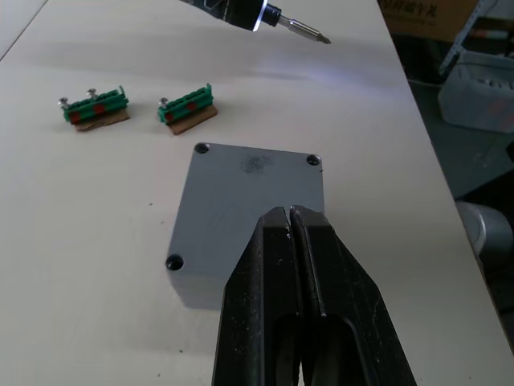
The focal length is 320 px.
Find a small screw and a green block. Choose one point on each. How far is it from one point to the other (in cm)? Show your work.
Small screw: pixel (63, 102), depth: about 23.3 cm
Green block: pixel (175, 110), depth: about 24.9 cm
Difference in the image plane: about 8.1 cm
Depth difference = 24.9 - 23.3 = 1.6 cm
Distance = sqrt(difference in the image plane^2 + depth difference^2) = sqrt(8.1^2 + 1.6^2) = 8.3 cm
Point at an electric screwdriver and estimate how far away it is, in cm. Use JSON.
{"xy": [243, 14], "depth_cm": 26.9}
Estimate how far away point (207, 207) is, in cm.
15.3
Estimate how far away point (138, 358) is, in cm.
16.4
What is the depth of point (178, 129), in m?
0.25
